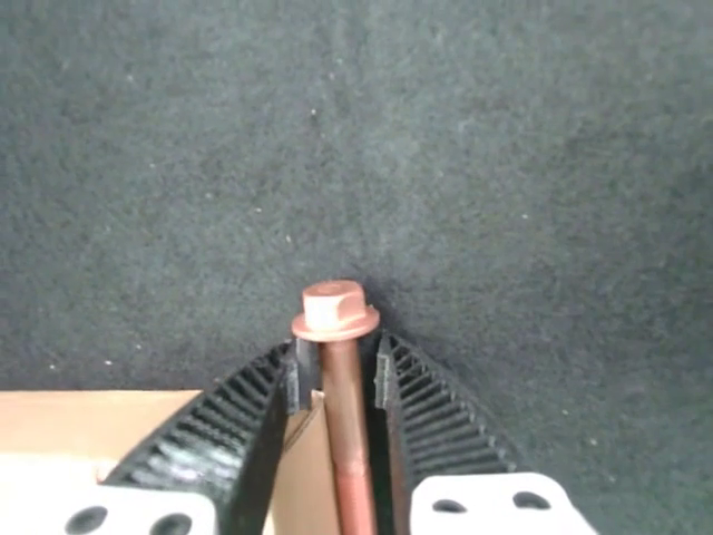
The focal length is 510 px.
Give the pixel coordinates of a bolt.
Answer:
(333, 315)

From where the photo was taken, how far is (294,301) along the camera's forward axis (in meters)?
0.155
